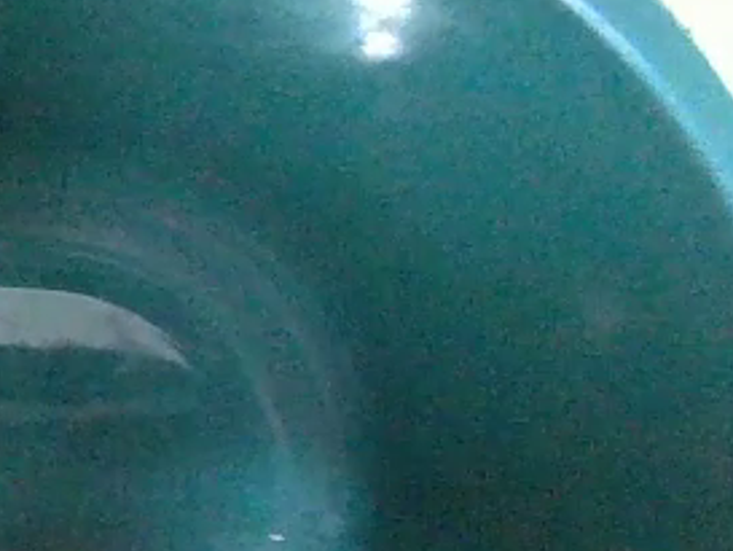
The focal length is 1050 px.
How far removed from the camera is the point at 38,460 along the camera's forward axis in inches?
4.38

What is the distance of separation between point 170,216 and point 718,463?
5.9 cm

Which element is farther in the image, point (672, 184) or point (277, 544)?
point (277, 544)

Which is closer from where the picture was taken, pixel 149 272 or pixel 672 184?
pixel 672 184

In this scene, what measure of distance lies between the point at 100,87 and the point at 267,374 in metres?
0.042

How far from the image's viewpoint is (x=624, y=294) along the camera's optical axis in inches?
3.70

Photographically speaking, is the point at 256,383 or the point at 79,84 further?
the point at 256,383

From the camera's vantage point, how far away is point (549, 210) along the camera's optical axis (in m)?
0.093

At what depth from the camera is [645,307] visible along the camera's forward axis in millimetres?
93

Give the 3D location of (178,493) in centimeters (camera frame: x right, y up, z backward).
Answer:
(-2.2, -2.5, -11.8)

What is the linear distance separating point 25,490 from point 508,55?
0.068m

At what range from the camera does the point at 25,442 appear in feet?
0.363

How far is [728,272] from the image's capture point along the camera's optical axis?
0.088 meters

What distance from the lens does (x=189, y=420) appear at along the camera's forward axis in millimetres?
118

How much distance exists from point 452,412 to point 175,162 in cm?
4.0

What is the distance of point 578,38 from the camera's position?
8.0cm

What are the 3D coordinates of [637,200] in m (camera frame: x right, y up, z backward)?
(0.021, 0.006, -0.088)

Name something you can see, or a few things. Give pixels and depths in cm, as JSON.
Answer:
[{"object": "teal bowl", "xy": [221, 229], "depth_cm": 11.4}]
